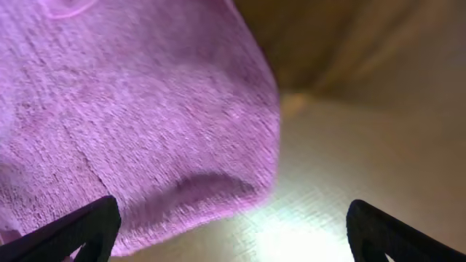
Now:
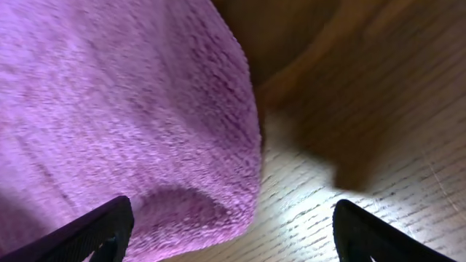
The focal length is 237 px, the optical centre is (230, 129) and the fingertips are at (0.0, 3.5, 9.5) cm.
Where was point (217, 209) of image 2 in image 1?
[246, 187]
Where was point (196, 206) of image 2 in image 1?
[228, 185]
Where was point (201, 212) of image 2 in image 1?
[233, 191]
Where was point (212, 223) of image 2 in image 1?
[243, 196]
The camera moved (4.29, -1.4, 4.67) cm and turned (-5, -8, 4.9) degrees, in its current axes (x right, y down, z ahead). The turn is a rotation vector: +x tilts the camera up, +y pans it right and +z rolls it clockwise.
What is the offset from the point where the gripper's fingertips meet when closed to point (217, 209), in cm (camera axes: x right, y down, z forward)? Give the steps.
In image 1: (246, 187)
Lens distortion: small
With the camera's turn undone = (246, 187) rotated by (5, 8, -4.9) degrees = (283, 163)
Disparity in x = 283 - 217 = 66 px
Pixels from centre = 283 - 230 = 53 px
Depth = (focal length * move right - pixels from centre * move ahead) / disparity = (237 * 4.29 - 53 * 4.67) / 66 = (1016.73 - 247.51) / 66 = 769.22 / 66 = 11.7 cm
Right of the camera = (x - centre x) * depth / focal length = (217 - 230) * 11.7 / 237 = -0.6 cm
Down from the camera = (y - centre y) * depth / focal length = (209 - 129) * 11.7 / 237 = 3.9 cm
Offset = (right, down, depth) - fingertips = (-0.6, 3.9, 11.7) - (0.0, 3.5, 9.5) = (-0.6, 0.4, 2.2) cm
Would the fingertips close on that exact spot? no
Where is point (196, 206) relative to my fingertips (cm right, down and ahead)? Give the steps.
In image 1: (228, 185)
Lens distortion: small
With the camera's turn undone = (228, 185) rotated by (5, 8, -4.9) degrees = (265, 163)
Disparity in x = 265 - 196 = 69 px
Pixels from centre = 265 - 230 = 35 px
Depth = (focal length * move right - pixels from centre * move ahead) / disparity = (237 * 4.29 - 35 * 4.67) / 69 = (1016.73 - 163.45) / 69 = 853.28 / 69 = 12.4 cm
Right of the camera = (x - centre x) * depth / focal length = (196 - 230) * 12.4 / 237 = -1.8 cm
Down from the camera = (y - centre y) * depth / focal length = (206 - 129) * 12.4 / 237 = 4.0 cm
Offset = (right, down, depth) - fingertips = (-1.8, 4.0, 12.4) - (0.0, 3.5, 9.5) = (-1.8, 0.5, 2.9) cm
Would the fingertips close on that exact spot? no
